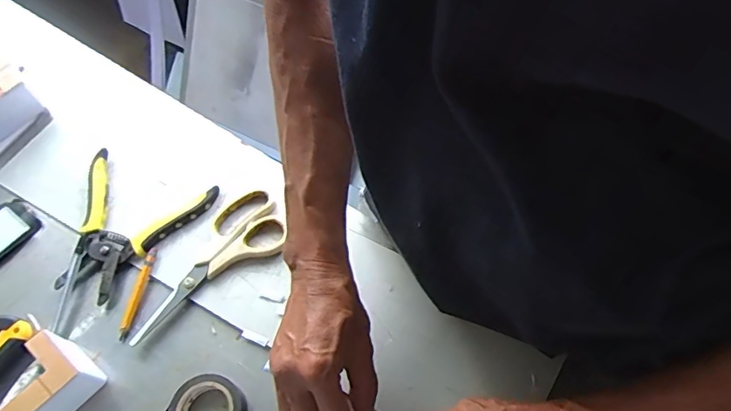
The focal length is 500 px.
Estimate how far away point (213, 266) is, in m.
0.485
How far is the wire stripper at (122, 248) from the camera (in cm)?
50.9
